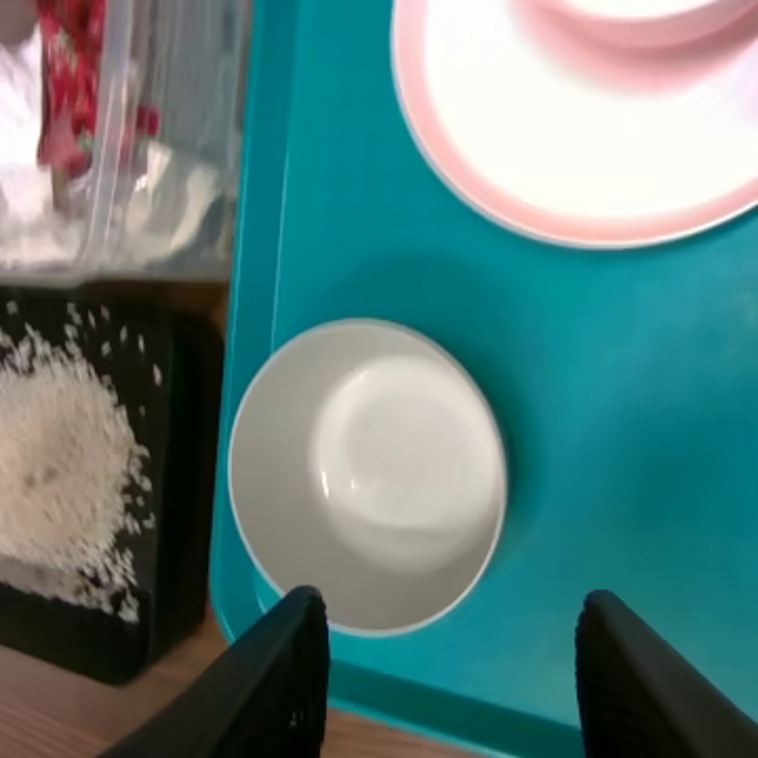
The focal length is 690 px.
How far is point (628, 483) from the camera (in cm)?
27.1
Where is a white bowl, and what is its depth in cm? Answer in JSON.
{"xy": [371, 474], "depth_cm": 31.0}
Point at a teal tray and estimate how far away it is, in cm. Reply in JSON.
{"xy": [685, 485], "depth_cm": 26.4}
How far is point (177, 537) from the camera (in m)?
0.33
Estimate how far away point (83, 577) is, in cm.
37.9
